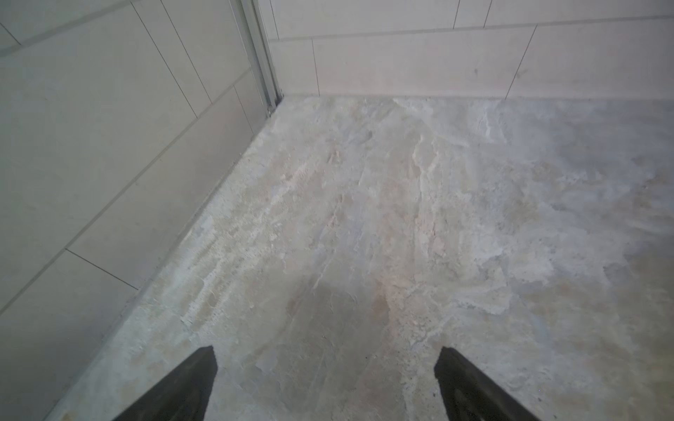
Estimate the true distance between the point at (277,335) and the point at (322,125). About 282 mm, straight-line.
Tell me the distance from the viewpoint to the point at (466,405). I'd say 75 mm.
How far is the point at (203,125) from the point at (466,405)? Estimated: 375 mm.
